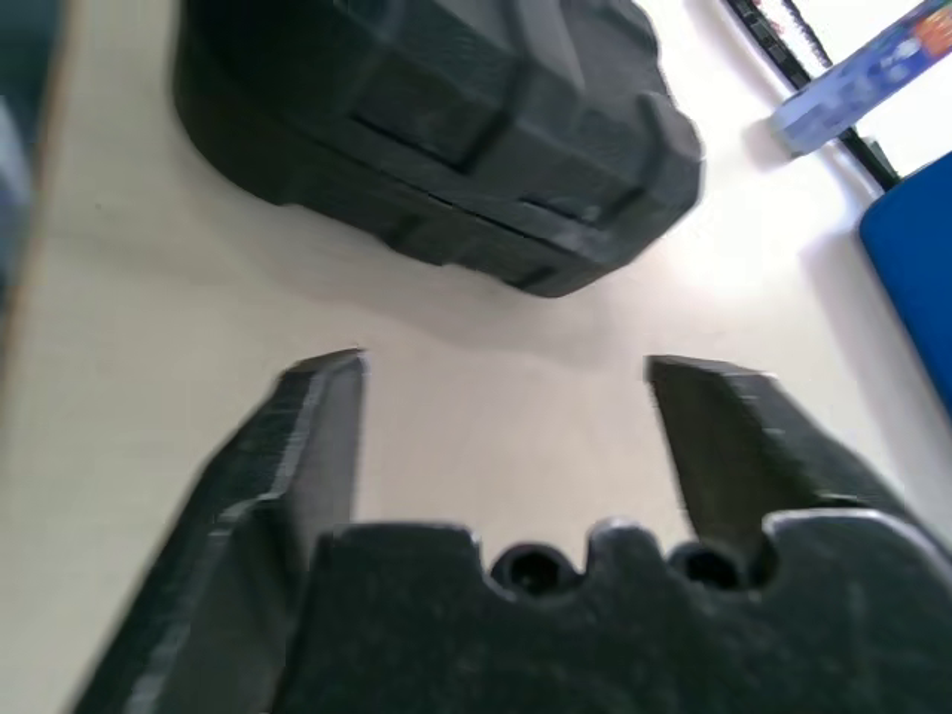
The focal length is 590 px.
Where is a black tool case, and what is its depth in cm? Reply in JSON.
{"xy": [507, 140], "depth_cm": 13.5}
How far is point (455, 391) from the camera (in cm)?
15.5
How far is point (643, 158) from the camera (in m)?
0.16
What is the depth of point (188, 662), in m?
0.06
